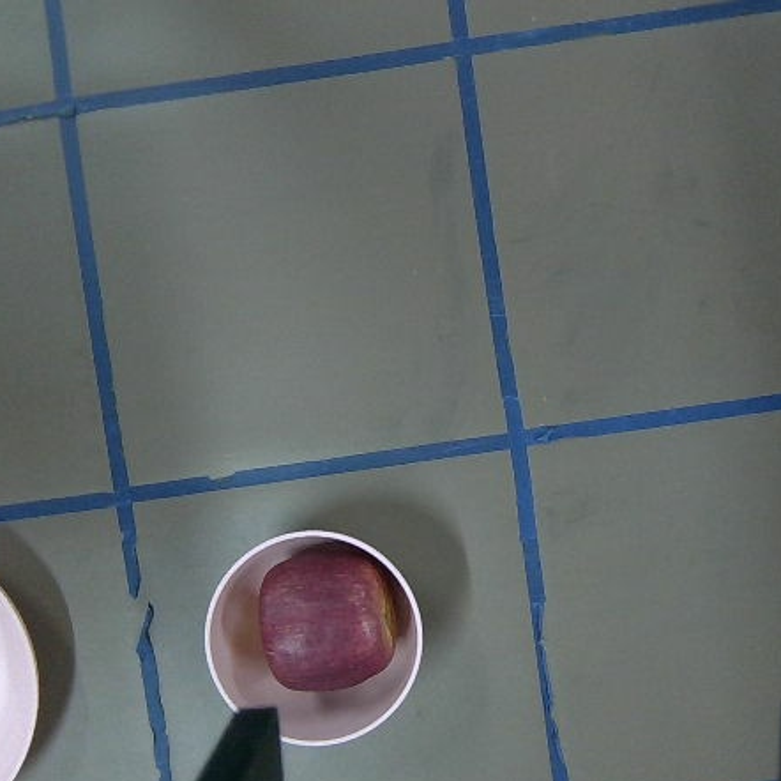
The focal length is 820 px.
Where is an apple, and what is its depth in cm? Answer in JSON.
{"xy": [322, 615], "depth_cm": 43.8}
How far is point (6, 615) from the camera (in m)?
0.488
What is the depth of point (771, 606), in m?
0.506
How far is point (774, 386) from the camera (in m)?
0.500
